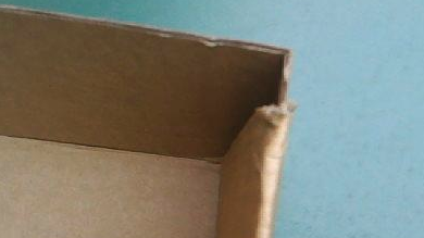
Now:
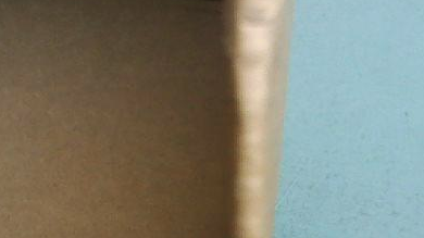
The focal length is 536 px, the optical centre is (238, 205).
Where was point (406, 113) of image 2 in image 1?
out of view
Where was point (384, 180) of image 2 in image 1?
out of view
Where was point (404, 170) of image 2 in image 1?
out of view
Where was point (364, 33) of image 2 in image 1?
out of view
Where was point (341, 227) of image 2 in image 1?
out of view
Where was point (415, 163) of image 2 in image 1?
out of view
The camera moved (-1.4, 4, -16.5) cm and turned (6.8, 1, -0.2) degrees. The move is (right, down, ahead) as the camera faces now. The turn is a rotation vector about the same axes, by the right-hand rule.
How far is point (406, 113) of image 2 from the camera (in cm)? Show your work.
In image 1: out of view, so can't triangulate
Depth: about 36.9 cm
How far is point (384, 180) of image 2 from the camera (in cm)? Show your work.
In image 1: out of view, so can't triangulate
Depth: about 36.1 cm
